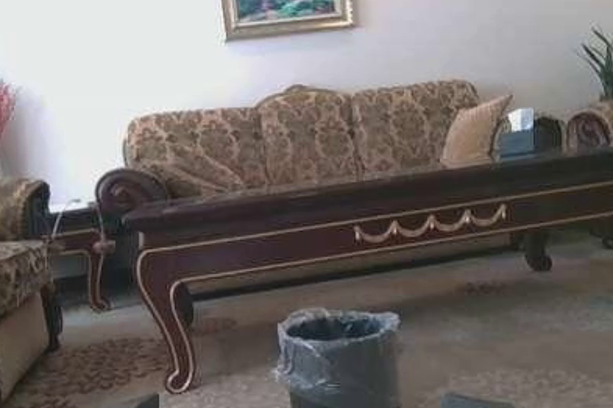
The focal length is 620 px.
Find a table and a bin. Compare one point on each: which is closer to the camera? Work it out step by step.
Table: at (421, 203), depth: about 172.3 cm
Bin: at (342, 382), depth: about 110.0 cm
Comparison: 110.0 < 172.3
Closer to the camera: bin
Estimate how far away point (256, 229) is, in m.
1.669
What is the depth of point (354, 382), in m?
1.100
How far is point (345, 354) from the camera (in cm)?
109.0
